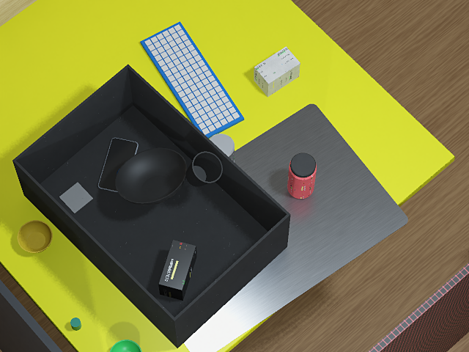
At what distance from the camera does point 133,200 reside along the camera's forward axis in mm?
3626

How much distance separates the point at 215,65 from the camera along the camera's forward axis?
3.91 m

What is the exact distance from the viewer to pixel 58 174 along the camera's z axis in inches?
147.98

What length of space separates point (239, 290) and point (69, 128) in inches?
24.25

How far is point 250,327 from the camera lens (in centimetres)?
358.4

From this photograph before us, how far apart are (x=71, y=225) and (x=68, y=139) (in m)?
0.28

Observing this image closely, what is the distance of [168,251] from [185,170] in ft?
0.73

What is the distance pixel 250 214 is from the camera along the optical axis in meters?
3.70

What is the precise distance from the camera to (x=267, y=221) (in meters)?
3.64

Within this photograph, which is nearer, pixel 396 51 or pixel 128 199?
pixel 128 199

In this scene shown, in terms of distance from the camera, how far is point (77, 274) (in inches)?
143.50

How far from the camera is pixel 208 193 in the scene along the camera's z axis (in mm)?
3738

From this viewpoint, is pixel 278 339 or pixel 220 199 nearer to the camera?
pixel 220 199

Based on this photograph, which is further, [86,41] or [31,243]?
[86,41]

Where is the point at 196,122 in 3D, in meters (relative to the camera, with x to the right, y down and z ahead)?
(-0.104, -0.148, 3.813)

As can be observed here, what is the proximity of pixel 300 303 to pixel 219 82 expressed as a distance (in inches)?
35.48

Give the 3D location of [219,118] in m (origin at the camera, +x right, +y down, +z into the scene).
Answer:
(-0.041, -0.158, 3.818)
